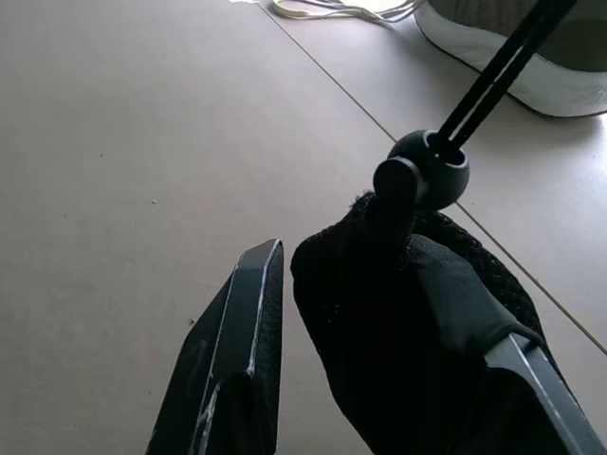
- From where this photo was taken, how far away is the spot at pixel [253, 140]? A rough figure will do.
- 27cm.
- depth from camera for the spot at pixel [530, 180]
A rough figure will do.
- 27cm.
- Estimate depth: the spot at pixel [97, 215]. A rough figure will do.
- 21cm.
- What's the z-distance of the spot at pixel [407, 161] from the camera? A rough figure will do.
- 7cm.
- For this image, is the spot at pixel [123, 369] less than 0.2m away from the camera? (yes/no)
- Yes.
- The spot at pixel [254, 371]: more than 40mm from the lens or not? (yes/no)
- Yes.
